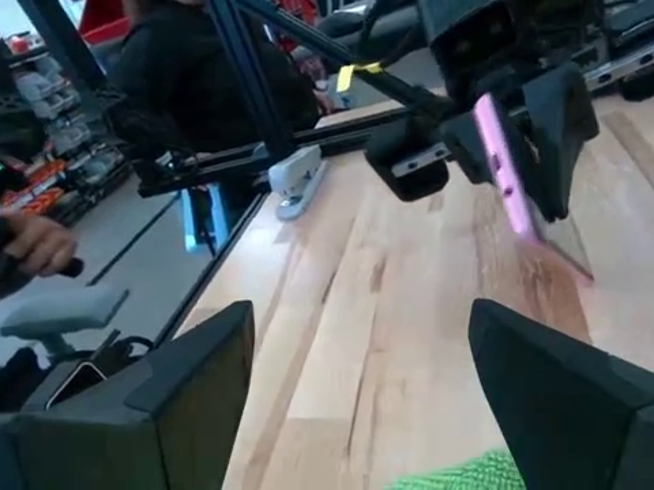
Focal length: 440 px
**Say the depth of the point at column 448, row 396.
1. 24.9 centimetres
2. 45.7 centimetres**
1

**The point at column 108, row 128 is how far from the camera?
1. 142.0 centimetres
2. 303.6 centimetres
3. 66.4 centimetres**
3

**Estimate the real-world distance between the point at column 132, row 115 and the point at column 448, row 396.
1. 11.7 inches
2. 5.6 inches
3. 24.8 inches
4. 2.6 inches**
3

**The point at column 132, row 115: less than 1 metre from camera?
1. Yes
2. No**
1

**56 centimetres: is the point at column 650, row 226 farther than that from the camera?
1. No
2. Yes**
1

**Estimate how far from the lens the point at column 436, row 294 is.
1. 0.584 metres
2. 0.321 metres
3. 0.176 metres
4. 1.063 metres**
2

